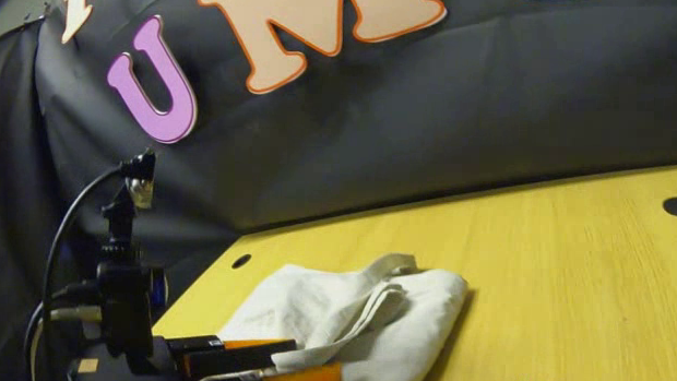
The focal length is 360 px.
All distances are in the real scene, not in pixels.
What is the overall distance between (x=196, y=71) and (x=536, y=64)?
1.992 ft

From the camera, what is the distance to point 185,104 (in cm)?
68.2

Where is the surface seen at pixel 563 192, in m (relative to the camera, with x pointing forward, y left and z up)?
(0.460, -0.342, 0.008)

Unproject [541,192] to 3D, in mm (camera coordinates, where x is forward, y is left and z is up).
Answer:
(489, -316, 6)

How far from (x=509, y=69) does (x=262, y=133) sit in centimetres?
47.3

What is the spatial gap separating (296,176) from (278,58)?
27.4 cm

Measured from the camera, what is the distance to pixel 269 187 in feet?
2.545

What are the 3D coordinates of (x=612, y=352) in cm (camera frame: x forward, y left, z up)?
(19.4, -22.1, -14.7)

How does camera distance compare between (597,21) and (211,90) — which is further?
(211,90)

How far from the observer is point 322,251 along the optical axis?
2.053ft

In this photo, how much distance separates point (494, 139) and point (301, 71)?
1.143 feet

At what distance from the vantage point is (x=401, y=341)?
0.285 meters

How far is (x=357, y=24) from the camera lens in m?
0.505

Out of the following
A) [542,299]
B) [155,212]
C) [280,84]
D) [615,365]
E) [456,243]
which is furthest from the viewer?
[155,212]

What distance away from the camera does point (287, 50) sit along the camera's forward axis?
569 mm

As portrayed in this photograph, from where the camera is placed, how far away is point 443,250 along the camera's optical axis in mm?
462

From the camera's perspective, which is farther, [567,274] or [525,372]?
[567,274]

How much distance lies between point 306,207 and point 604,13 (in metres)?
0.688

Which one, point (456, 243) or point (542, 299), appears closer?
point (542, 299)

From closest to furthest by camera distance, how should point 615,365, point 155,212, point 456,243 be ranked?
point 615,365
point 456,243
point 155,212

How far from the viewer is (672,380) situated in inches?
5.23

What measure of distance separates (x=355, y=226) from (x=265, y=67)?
1.250 feet

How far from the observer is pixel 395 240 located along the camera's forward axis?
1.788 ft
